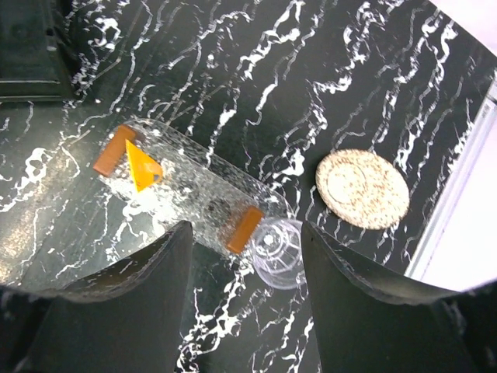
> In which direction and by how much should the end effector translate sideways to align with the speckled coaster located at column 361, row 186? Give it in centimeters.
right by 17.6 centimeters
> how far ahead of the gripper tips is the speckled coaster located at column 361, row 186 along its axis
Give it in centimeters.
approximately 23.1 centimeters
